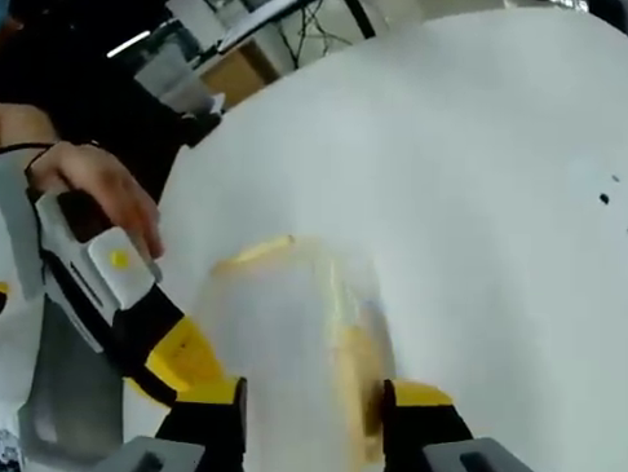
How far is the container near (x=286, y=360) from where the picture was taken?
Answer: 194 mm.
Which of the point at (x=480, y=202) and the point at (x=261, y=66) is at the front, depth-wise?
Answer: That's the point at (x=480, y=202).
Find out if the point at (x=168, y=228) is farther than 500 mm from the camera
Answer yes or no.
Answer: no
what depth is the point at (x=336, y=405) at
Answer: The camera is 158 mm from the point at (x=336, y=405).
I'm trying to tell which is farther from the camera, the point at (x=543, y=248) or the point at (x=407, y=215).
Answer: I'd go with the point at (x=407, y=215).
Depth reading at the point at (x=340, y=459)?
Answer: Maybe 135 mm.
